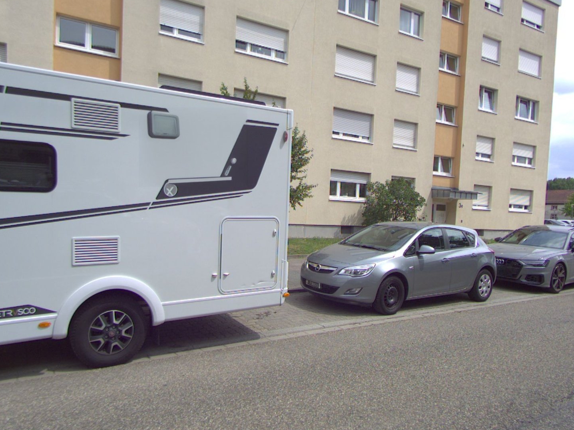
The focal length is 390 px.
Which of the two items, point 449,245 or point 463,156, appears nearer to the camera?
point 449,245

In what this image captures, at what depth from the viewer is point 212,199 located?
4.36 meters

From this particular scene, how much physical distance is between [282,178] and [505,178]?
81.7 ft

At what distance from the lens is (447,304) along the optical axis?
7.38 meters

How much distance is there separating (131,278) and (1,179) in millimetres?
1429

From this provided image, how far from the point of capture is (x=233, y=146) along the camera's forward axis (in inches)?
174

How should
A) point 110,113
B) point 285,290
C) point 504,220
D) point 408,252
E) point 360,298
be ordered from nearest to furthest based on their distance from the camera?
point 110,113
point 285,290
point 360,298
point 408,252
point 504,220

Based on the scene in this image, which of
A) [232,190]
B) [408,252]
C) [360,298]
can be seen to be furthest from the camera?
[408,252]

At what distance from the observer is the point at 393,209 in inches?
733

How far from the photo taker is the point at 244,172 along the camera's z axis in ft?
14.9

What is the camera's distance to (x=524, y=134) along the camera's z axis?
26.5m

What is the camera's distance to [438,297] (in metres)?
7.98

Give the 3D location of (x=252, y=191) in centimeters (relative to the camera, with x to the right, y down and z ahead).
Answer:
(-41, -27, 462)

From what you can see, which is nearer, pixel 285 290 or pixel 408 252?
pixel 285 290

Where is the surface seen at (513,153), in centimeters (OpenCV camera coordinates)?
(1423, -375, 2625)

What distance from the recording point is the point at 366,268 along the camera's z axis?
6689 mm

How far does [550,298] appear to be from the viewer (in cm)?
837

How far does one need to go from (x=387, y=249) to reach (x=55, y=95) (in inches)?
214

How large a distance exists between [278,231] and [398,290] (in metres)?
2.96

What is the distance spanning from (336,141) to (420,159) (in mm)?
5660

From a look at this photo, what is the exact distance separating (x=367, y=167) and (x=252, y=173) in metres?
15.8

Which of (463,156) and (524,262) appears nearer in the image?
(524,262)

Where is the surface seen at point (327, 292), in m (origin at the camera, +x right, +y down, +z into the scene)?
(0.66, 1.24, 6.62)
